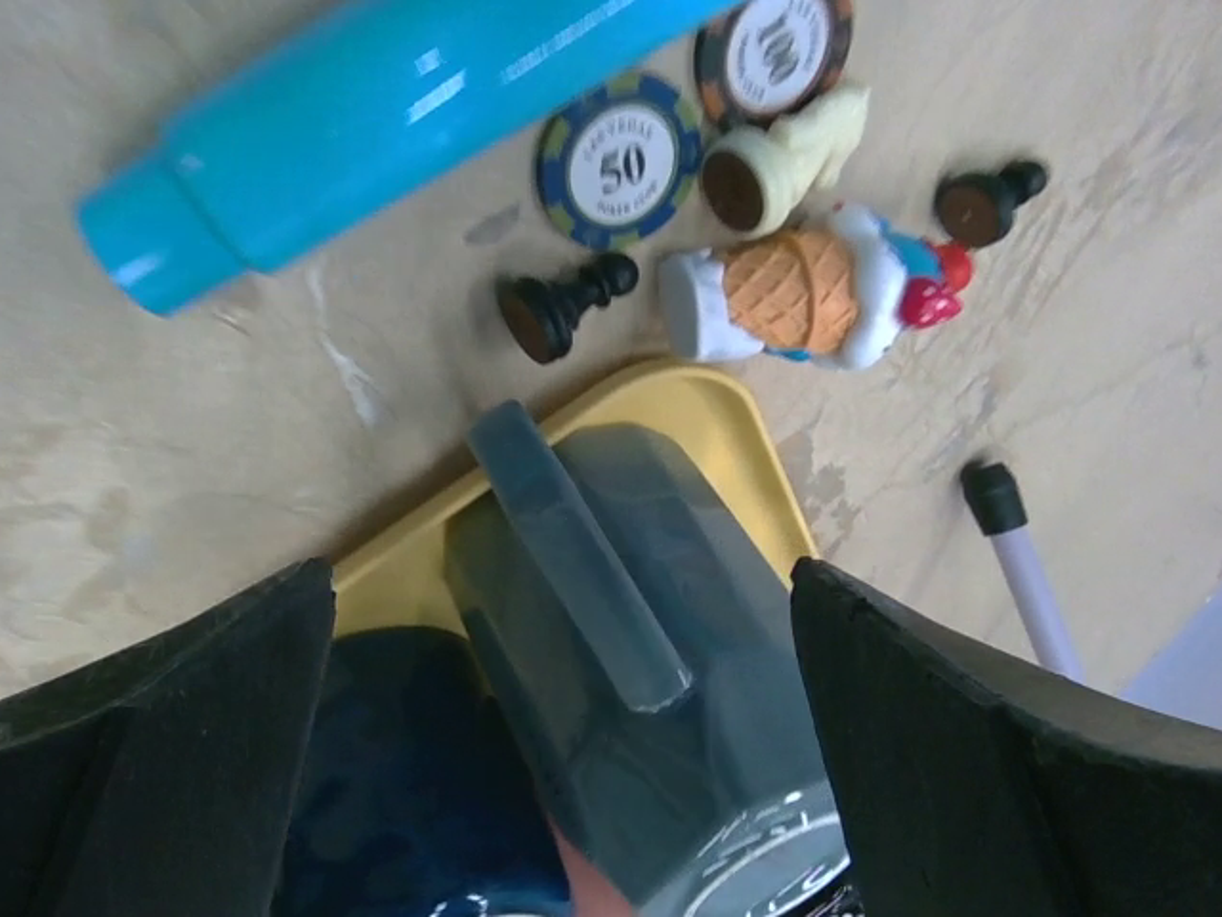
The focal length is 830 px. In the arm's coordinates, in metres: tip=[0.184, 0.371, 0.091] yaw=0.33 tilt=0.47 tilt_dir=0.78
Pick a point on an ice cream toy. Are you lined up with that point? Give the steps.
Ice cream toy: pixel (812, 295)
Where the gripper would land: (460, 460)
Gap right in the image ≈ 0.086 m
Gap up in the image ≈ 0.029 m
Image right, in the arm's axes = (cos(yaw), sin(yaw)) = (cos(0.33), sin(0.33)) = (0.946, 0.324)
Image up, in the arm's axes = (-sin(yaw), cos(yaw)) = (-0.324, 0.946)
Move = gap right × image right + gap up × image up = 0.086 × (0.946, 0.324) + 0.029 × (-0.324, 0.946) = (0.072, 0.055) m
New position = tip + move = (0.184, 0.371) + (0.072, 0.055) = (0.256, 0.426) m
Length of the move = √(0.072² + 0.055²) = 0.091 m
Lined up (within 0.02 m)? 0.091 ≥ 0.02, so no
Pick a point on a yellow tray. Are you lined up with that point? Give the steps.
Yellow tray: pixel (684, 400)
Where the gripper would land: (460, 460)
Gap right in the image ≈ 0.073 m
Gap up in the image ≈ -0.013 m (measured parallel to the ground, though from here the point appears above the landing spot)
Image right, in the arm's axes = (cos(yaw), sin(yaw)) = (cos(0.33), sin(0.33)) = (0.946, 0.324)
Image up, in the arm's axes = (-sin(yaw), cos(yaw)) = (-0.324, 0.946)
Move = gap right × image right + gap up × image up = 0.073 × (0.946, 0.324) + (-0.013) × (-0.324, 0.946) = (0.073, 0.011) m
New position = tip + move = (0.184, 0.371) + (0.073, 0.011) = (0.257, 0.382) m
Length of the move = √(0.073² + 0.011²) = 0.074 m
Lined up (within 0.02 m)? 0.074 ≥ 0.02, so no
